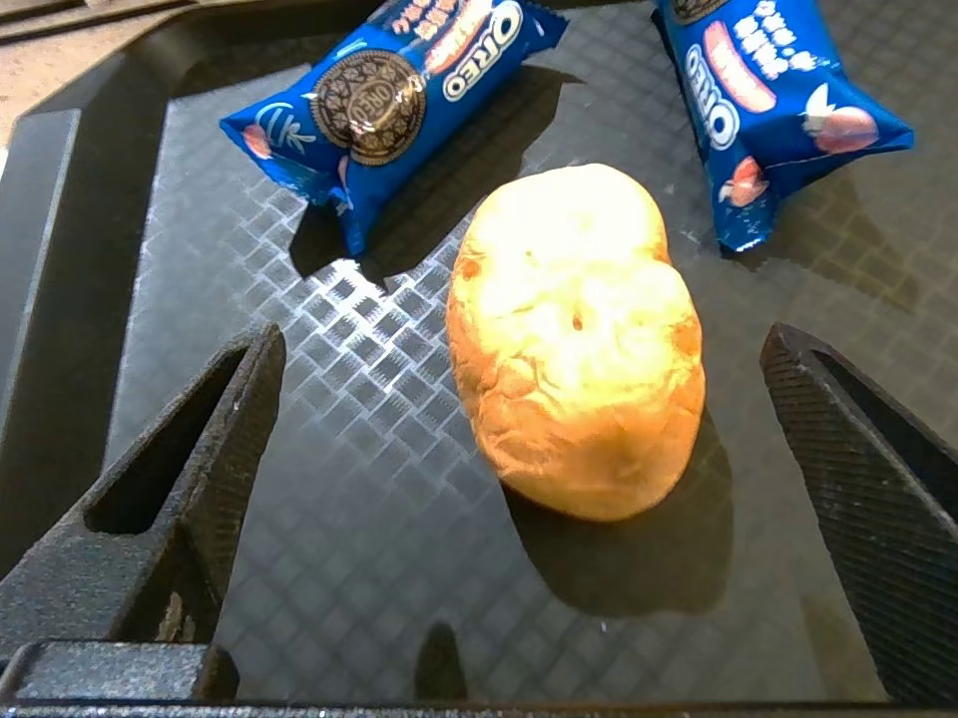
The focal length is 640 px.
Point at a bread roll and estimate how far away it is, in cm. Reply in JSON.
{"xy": [577, 339], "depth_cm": 14.0}
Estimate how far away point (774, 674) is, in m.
0.16
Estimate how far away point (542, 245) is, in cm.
14.9
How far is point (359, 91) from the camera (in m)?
0.20
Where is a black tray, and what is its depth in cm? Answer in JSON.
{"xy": [2, 298], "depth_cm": 19.4}
